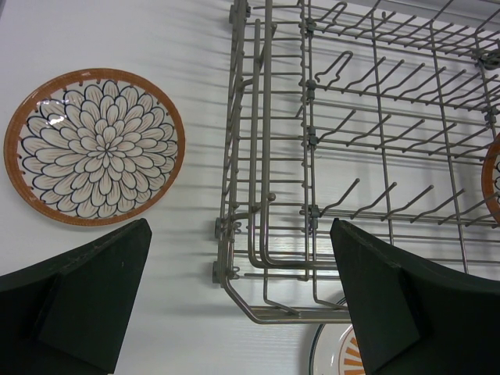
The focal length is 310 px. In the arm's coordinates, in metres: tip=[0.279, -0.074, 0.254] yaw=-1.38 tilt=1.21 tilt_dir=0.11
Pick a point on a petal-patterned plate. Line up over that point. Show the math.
Petal-patterned plate: pixel (94, 144)
Going straight down, the gripper lands at: (207, 266)
Gap right in the image: about -0.150 m
Gap up in the image: about 0.150 m
Image right, in the arm's axes = (cos(yaw), sin(yaw)) = (cos(-1.38), sin(-1.38)) = (0.190, -0.982)
Image up, in the arm's axes = (-sin(yaw), cos(yaw)) = (0.982, 0.190)
Move = gap right * image right + gap up * image up = -0.150 * (0.190, -0.982) + 0.150 * (0.982, 0.190) = (0.119, 0.176) m
Target = tip + move = (0.279, -0.074) + (0.119, 0.176) = (0.398, 0.102) m
Distance to move = sqrt(0.119^2 + 0.176^2) = 0.212 m
Lined up before moving (within 0.02 m)? 0.212 >= 0.02, so no
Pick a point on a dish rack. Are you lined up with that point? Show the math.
Dish rack: pixel (356, 101)
Going straight down, the gripper lands at: (207, 266)
Gap right in the image: about 0.219 m
Gap up in the image: about 0.247 m
Image right, in the arm's axes = (cos(yaw), sin(yaw)) = (cos(-1.38), sin(-1.38)) = (0.190, -0.982)
Image up, in the arm's axes = (-sin(yaw), cos(yaw)) = (0.982, 0.190)
Move = gap right * image right + gap up * image up = 0.219 * (0.190, -0.982) + 0.247 * (0.982, 0.190) = (0.284, -0.168) m
Target = tip + move = (0.279, -0.074) + (0.284, -0.168) = (0.563, -0.242) m
Distance to move = sqrt(0.284^2 + (-0.168)^2) = 0.330 m
Lined up (within 0.02 m)? 0.330 >= 0.02, so no
